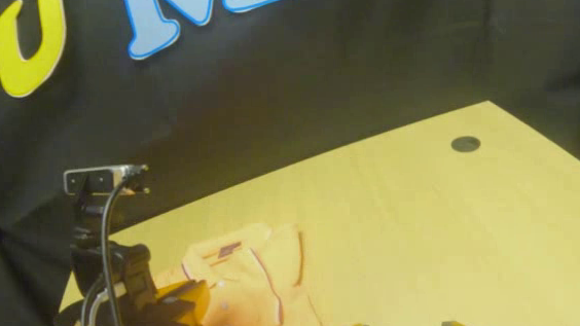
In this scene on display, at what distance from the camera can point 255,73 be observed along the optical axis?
2.027ft

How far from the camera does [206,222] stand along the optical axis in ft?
2.183

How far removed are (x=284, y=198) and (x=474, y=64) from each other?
20.18 inches

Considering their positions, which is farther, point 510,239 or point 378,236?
point 378,236

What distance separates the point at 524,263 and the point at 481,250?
6.0 centimetres

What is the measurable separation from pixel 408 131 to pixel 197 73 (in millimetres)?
462

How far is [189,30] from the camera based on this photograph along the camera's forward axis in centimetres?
56.2

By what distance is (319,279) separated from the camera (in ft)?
1.371

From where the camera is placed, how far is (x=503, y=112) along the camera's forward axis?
592mm

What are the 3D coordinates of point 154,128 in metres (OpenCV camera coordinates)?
(-0.296, -0.087, 0.662)

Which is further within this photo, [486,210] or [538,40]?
[538,40]

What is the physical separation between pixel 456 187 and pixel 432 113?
27.9 centimetres

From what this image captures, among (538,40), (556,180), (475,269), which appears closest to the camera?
(475,269)

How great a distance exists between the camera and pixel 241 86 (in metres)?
0.631

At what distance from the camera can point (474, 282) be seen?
12.00 inches

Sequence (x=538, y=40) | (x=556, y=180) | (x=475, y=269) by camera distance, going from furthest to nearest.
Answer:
(x=538, y=40) > (x=556, y=180) > (x=475, y=269)

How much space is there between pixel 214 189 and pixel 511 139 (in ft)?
2.111

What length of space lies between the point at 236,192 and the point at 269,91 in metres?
0.257

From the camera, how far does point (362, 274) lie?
0.394 m

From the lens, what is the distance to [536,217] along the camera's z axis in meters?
0.335

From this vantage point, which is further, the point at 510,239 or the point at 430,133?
the point at 430,133

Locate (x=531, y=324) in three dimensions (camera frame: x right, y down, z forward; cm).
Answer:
(22.9, 18.7, 22.5)

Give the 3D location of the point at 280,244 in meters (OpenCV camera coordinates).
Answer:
(-0.019, 0.139, 0.495)
